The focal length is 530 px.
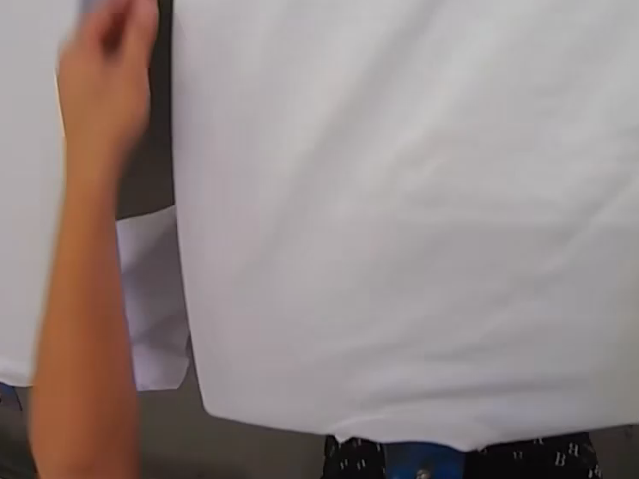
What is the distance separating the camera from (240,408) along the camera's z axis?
46.1cm

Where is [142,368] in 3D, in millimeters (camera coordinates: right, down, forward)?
(-189, 137, 522)

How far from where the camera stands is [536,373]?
0.402m

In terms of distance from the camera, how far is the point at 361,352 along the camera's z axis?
0.420 metres

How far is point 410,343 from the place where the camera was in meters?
0.412

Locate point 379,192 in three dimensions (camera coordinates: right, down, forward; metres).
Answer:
(0.043, -0.034, 0.377)

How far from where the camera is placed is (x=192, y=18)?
0.364m

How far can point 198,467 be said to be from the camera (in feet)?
5.232

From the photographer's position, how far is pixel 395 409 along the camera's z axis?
1.425ft

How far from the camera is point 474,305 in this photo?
392 millimetres

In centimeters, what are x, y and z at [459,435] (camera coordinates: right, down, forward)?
(11.6, 17.6, 43.6)

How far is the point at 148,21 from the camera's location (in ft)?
1.100
